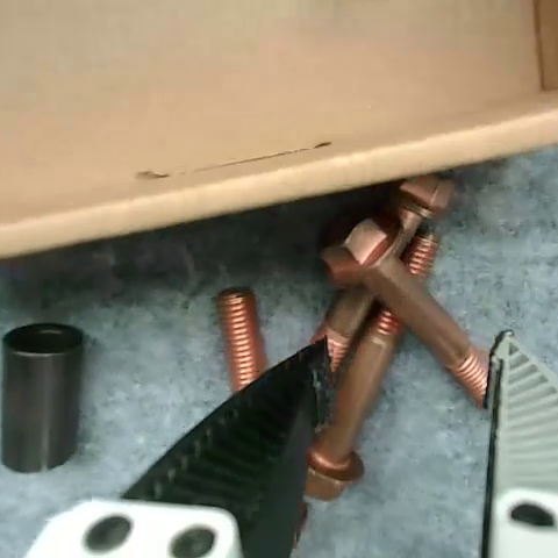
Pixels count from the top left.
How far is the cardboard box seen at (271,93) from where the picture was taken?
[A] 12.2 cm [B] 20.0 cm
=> A
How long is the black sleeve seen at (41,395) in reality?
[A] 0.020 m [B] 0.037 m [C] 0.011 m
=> B
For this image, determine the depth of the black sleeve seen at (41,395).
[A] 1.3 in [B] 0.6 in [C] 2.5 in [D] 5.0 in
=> D
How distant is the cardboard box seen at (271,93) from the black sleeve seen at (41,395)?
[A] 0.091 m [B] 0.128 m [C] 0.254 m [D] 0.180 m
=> A
